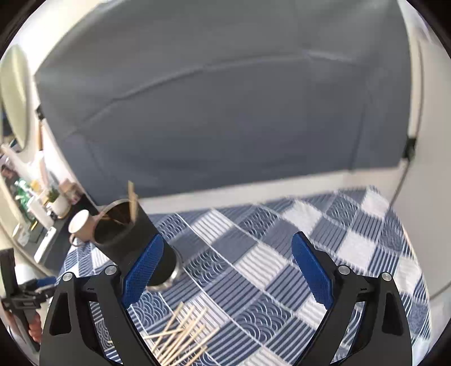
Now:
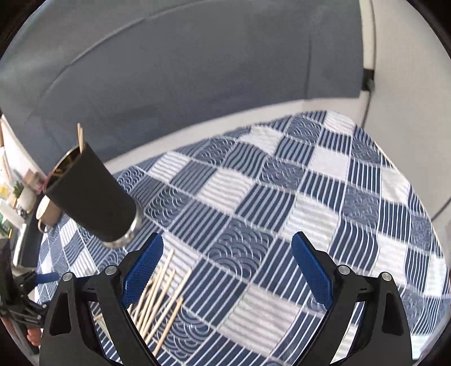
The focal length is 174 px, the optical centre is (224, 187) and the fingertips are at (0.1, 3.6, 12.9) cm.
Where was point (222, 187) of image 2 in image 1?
[258, 262]
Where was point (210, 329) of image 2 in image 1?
out of view
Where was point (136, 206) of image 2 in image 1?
[176, 258]
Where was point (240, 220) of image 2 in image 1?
[268, 296]
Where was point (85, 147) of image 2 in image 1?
[137, 214]
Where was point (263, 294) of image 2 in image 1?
[271, 355]
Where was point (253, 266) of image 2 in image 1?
[270, 333]
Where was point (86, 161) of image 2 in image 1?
[138, 228]
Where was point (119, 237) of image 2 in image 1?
[157, 283]
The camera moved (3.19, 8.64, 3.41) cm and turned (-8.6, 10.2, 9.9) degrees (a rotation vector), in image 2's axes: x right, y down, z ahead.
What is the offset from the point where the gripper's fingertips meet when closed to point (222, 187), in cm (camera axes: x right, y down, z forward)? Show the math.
Same point in image 1: (258, 262)
Lens distortion: too large to triangulate
Depth by eye ≈ 29.5 cm
Right of the camera ≈ -0.5 cm
Down from the camera ≈ 0.0 cm
Offset = (right, down, depth) - fingertips = (-0.5, 0.0, 29.5) - (0.1, 3.6, 12.9) = (-0.6, -3.6, 16.6) cm
Would the fingertips close on that exact spot? no
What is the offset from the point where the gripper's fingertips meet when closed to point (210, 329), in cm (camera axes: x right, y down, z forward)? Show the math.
Same point in image 1: out of view, so can't triangulate
Depth by eye ≈ 15.9 cm
Right of the camera ≈ -1.8 cm
Down from the camera ≈ 17.5 cm
Offset = (right, down, depth) - fingertips = (-1.8, 17.5, 15.9) - (0.1, 3.6, 12.9) = (-1.9, 13.9, 3.0) cm
Would the fingertips close on that exact spot? no
